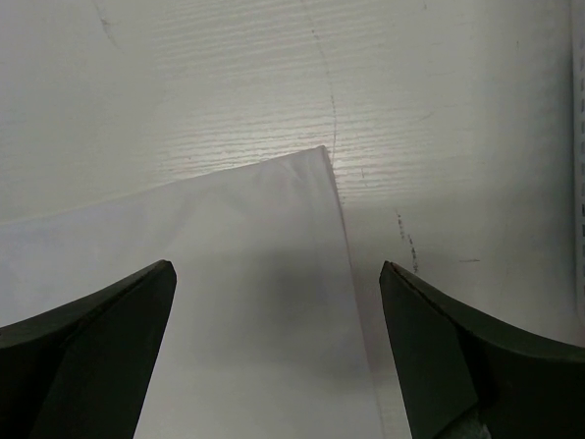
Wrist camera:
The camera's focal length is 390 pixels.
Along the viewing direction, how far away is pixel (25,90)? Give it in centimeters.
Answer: 24 centimeters
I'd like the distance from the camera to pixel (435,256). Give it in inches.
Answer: 9 inches
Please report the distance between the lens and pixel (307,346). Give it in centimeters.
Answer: 23 centimeters
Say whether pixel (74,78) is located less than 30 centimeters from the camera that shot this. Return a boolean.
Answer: true
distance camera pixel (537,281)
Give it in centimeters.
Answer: 22 centimeters
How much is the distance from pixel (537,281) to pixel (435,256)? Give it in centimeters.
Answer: 6 centimeters
